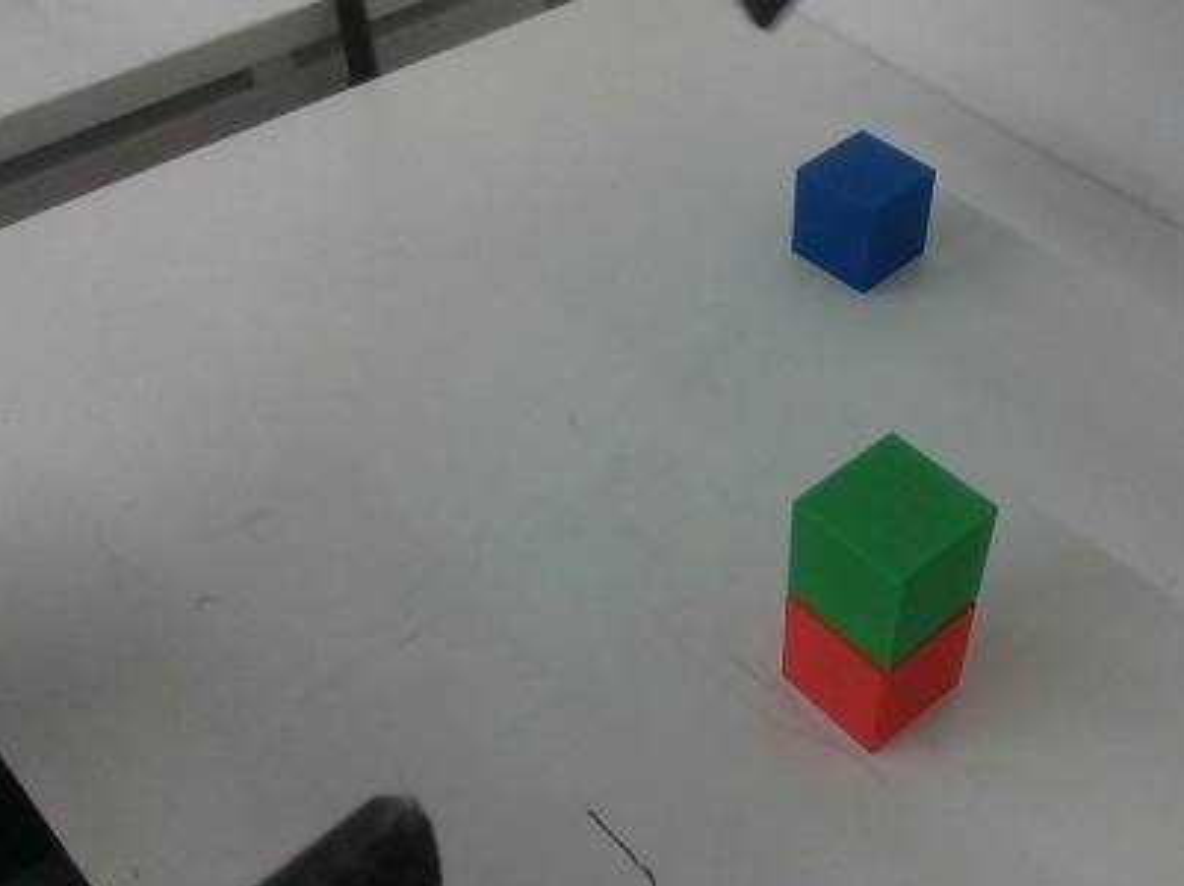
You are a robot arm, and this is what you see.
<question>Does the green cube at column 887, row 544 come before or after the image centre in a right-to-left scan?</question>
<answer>before</answer>
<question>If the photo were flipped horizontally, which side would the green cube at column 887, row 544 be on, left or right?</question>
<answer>left</answer>
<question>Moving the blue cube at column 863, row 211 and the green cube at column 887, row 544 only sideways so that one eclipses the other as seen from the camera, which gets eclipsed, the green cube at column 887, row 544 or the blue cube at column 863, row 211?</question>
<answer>the blue cube</answer>
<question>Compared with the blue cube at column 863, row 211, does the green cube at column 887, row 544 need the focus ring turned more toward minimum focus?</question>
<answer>yes</answer>
